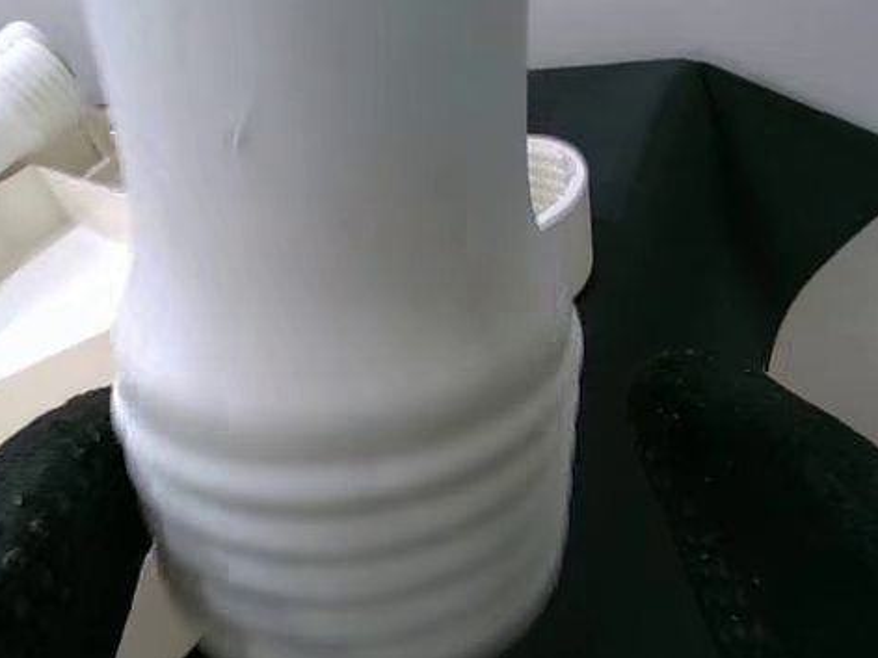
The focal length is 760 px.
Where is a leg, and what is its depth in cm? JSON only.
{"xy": [348, 489], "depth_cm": 6.6}
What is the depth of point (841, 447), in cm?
7.0
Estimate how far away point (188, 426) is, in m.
0.070
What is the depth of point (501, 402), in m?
0.069
